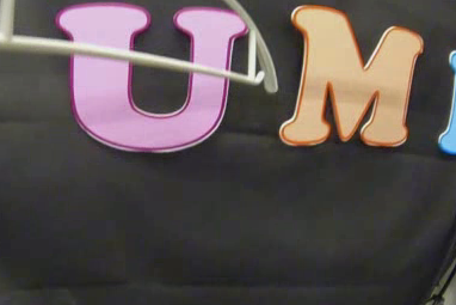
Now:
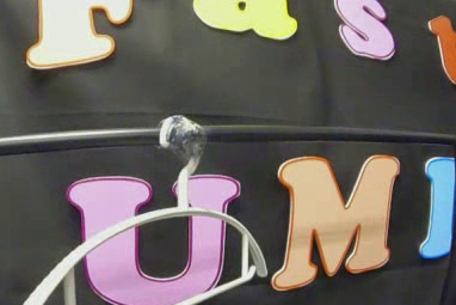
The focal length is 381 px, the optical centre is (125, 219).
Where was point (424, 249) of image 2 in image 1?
[443, 141]
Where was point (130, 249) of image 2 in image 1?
[123, 80]
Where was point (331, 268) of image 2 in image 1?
[345, 132]
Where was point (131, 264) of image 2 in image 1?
[124, 97]
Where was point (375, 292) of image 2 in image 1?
[388, 177]
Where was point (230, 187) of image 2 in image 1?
[238, 29]
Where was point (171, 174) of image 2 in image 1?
[172, 11]
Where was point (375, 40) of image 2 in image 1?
out of view
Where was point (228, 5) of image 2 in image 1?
out of view
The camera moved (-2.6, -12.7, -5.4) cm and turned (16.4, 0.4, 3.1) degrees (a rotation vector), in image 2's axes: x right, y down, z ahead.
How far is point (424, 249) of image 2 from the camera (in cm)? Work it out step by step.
Same point in image 1: (443, 141)
Lens distortion: too large to triangulate
Estimated depth ≈ 68.9 cm
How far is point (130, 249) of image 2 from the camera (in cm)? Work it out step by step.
Same point in image 1: (123, 80)
Lens distortion: too large to triangulate
Estimated depth ≈ 67.8 cm
